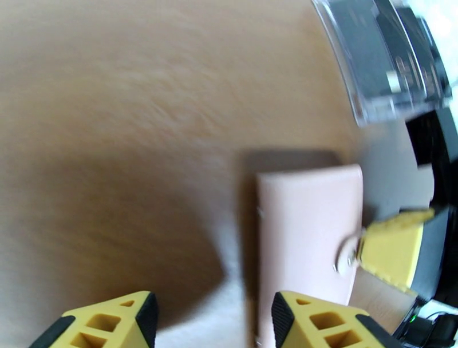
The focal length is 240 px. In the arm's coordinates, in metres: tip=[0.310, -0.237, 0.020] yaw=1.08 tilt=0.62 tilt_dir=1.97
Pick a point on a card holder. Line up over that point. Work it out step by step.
Card holder: at (309, 229)
Spot straight below the gripper: (212, 286)
Gap right in the picture ≈ 0.044 m
Gap up in the picture ≈ 0.024 m
Picture right, in the arm's axes = (cos(yaw), sin(yaw)) = (cos(1.08), sin(1.08)) = (0.471, 0.882)
Picture up, in the arm's axes = (-sin(yaw), cos(yaw)) = (-0.882, 0.471)
Move = gap right × picture right + gap up × picture up = 0.044 × (0.471, 0.882) + 0.024 × (-0.882, 0.471) = (0.000, 0.050) m
Target = tip + move = (0.310, -0.237) + (0.000, 0.050) = (0.310, -0.187) m
Length of the move = √(0.000² + 0.050²) = 0.050 m
Lined up before the move (within 0.02 m)? 0.050 ≥ 0.02, so no
